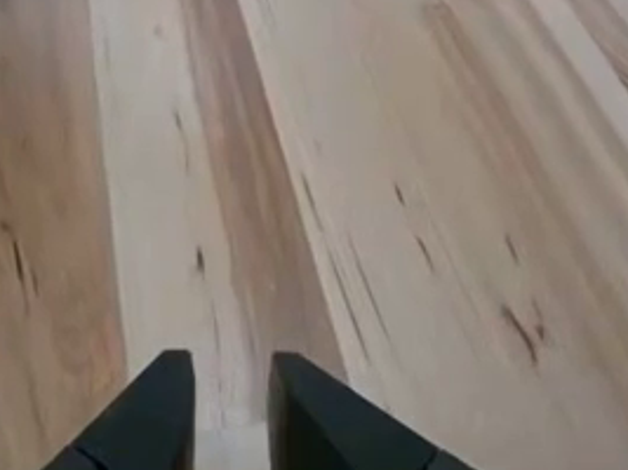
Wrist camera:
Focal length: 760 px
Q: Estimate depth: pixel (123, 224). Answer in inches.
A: 7.0
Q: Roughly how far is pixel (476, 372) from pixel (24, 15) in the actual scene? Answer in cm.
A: 16.4
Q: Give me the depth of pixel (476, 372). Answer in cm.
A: 16.5
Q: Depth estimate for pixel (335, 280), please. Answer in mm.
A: 175
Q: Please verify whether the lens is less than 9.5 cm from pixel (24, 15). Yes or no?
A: no
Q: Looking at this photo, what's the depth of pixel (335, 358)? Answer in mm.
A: 165
